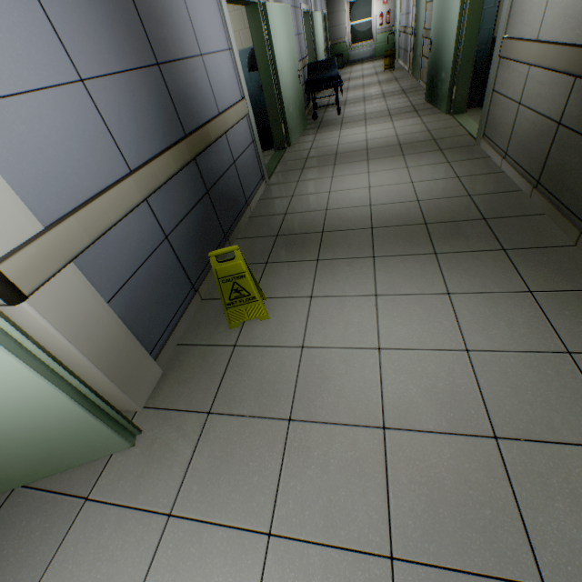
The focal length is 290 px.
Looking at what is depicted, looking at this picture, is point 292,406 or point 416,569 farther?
point 292,406

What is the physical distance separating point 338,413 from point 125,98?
7.57 ft

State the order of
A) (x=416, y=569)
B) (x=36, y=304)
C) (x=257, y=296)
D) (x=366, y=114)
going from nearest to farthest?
(x=416, y=569) → (x=36, y=304) → (x=257, y=296) → (x=366, y=114)

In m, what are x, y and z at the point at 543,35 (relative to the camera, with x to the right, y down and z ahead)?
(2.22, -2.24, 2.55)

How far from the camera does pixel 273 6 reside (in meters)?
4.59

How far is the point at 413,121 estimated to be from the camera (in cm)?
543

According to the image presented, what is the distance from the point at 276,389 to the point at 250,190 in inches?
112

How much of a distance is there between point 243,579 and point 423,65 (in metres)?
10.1

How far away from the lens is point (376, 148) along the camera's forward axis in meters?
4.70

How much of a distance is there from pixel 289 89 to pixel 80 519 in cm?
638

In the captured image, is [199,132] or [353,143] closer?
[199,132]

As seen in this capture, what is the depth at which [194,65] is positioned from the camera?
2607 mm

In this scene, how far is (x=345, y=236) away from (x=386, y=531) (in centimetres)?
231

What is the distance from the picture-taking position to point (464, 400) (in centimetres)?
152

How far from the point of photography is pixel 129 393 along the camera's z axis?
176 centimetres

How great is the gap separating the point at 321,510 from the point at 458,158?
4.22 meters

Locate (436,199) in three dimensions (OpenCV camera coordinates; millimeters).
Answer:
(1556, -980, 3121)

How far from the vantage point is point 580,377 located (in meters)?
1.49

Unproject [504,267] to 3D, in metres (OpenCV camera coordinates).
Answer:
(1.60, -0.17, 2.18)

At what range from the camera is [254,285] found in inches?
82.6

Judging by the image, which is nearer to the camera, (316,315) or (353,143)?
(316,315)

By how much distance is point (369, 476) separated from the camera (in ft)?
4.42

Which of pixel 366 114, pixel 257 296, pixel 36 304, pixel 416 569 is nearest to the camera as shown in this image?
pixel 416 569
